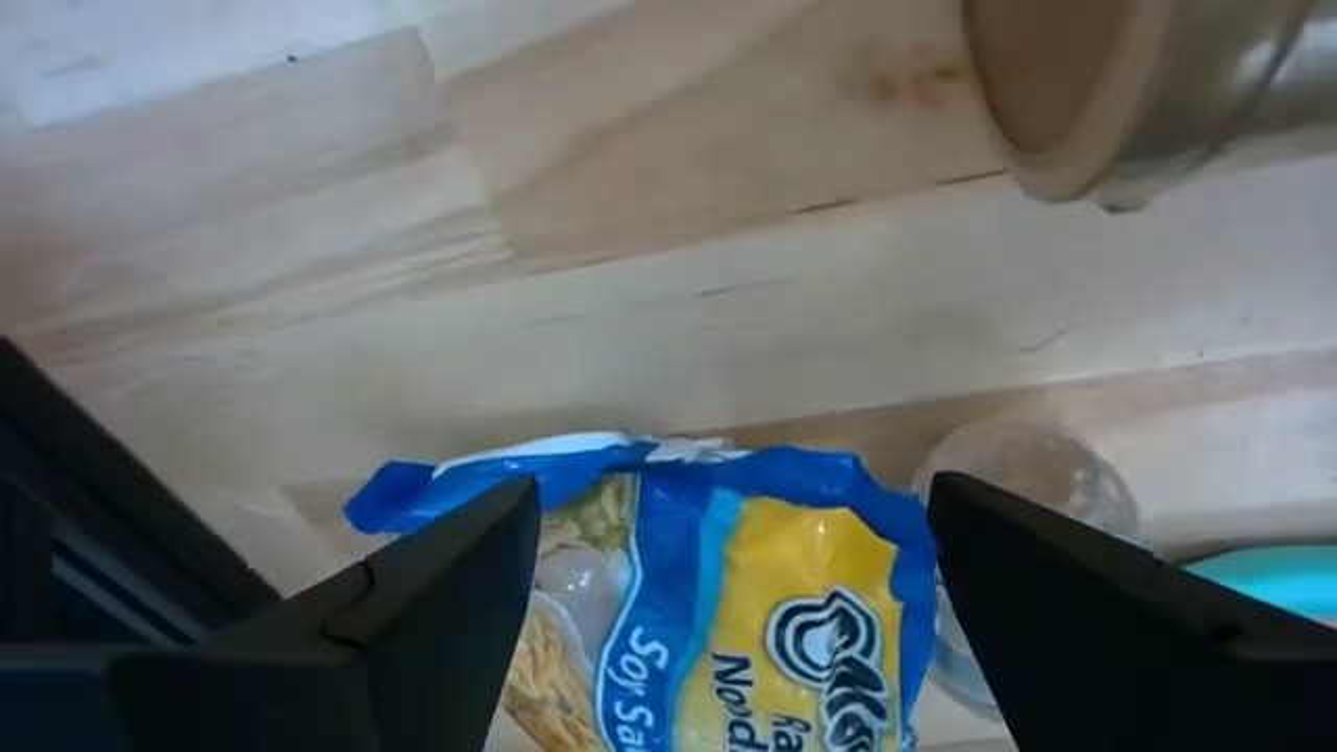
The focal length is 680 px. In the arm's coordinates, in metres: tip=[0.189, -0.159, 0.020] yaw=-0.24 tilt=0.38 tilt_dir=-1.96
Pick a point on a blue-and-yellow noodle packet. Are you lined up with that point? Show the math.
Blue-and-yellow noodle packet: pixel (711, 608)
Where the gripper would land: (735, 377)
Gap right in the image ≈ -0.003 m
Gap up in the image ≈ -0.024 m
Image right, in the arm's axes = (cos(yaw), sin(yaw)) = (cos(-0.24), sin(-0.24)) = (0.971, -0.238)
Image up, in the arm's axes = (-sin(yaw), cos(yaw)) = (0.238, 0.971)
Move = gap right × image right + gap up × image up = -0.003 × (0.971, -0.238) + (-0.024) × (0.238, 0.971) = (-0.009, -0.023) m
New position = tip + move = (0.189, -0.159) + (-0.009, -0.023) = (0.180, -0.182) m
Length of the move = √((-0.009)² + (-0.023)²) = 0.025 m
Lined up (within 0.02 m)? 0.025 ≥ 0.02, so no
